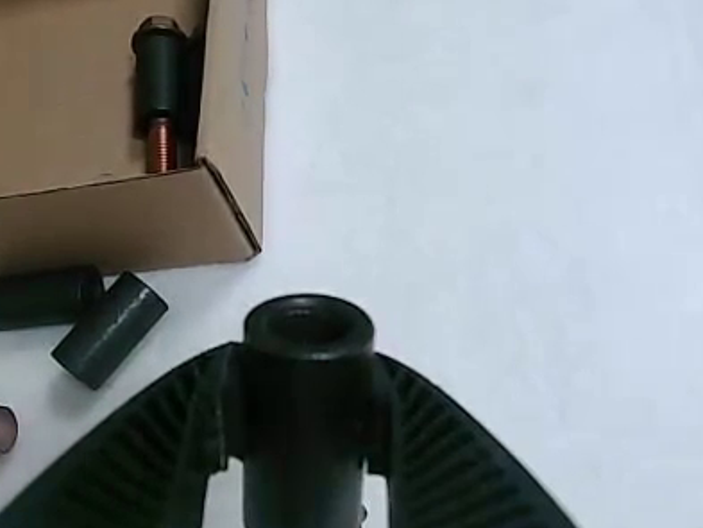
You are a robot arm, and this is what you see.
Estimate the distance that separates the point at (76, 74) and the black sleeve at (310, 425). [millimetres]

About 235 mm.

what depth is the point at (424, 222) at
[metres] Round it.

About 0.26 m.

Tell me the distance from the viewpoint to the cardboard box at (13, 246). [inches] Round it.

About 10 in.

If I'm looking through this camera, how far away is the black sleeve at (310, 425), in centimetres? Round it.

About 13 cm.

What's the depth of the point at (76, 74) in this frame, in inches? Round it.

About 12 in.

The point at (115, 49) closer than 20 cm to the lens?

No.

